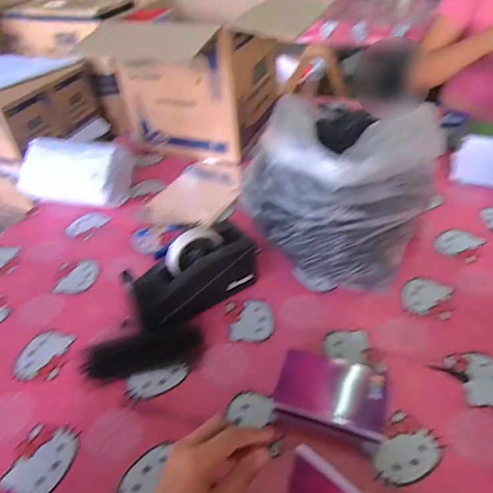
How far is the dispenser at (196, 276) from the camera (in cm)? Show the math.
Opposite edges: (134, 310), (253, 241)
Physical size ~ 20.8 cm
Apparent size = sqrt((253 - 134)**2 + (310 - 241)**2) = 138 px
Focal length ~ 410 px
Distance = focal length * physical size / apparent size = 410 * 20.8 / 138 = 61.8 cm
